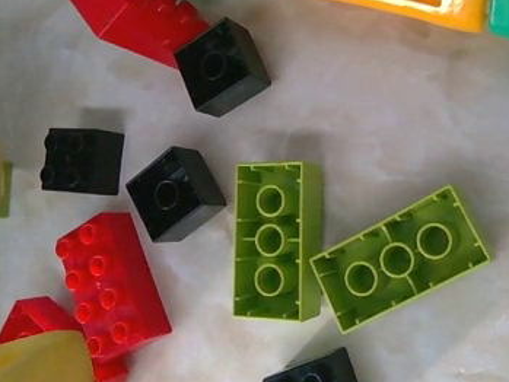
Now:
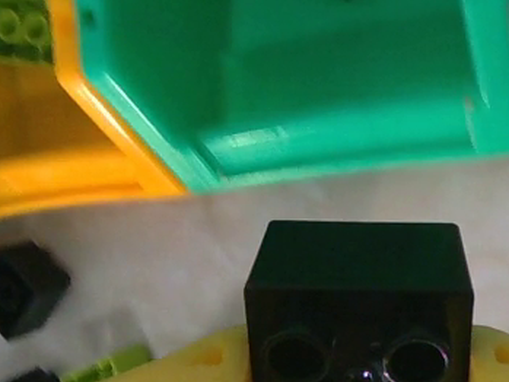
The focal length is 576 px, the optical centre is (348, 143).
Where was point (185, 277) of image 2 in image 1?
[396, 123]
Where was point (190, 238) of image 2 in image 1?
[418, 87]
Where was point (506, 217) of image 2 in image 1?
out of view
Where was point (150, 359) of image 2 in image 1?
[320, 188]
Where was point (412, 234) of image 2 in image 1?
on the gripper
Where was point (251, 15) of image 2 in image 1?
out of view
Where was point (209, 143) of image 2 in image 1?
out of view
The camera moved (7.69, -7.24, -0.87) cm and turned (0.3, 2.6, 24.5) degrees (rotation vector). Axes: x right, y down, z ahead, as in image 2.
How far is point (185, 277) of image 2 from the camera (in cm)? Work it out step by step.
Same point in image 1: (396, 123)
Lens distortion: small
Corrected for the turn = (396, 123) rotated by (-0.3, -2.6, -24.5) degrees = (359, 113)
Shift in x = 359 - 185 = 174 px
Pixels from centre = 359 - 348 = 11 px
Depth = (focal length × move right - pixels from centre × move ahead) / shift = (576 × 7.69 - 11 × (-0.87)) / 174 = (4429.44 - (-9.57)) / 174 = 4439.01 / 174 = 25.5 cm
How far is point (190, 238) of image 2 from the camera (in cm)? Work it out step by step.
Same point in image 1: (418, 87)
Lens distortion: small
Corrected for the turn = (418, 87) rotated by (-0.3, -2.6, -24.5) degrees = (364, 72)
Shift in x = 364 - 190 = 174 px
Pixels from centre = 364 - 348 = 16 px
Depth = (focal length × move right - pixels from centre × move ahead) / shift = (576 × 7.69 - 16 × (-0.87)) / 174 = (4429.44 - (-13.92)) / 174 = 4443.36 / 174 = 25.5 cm
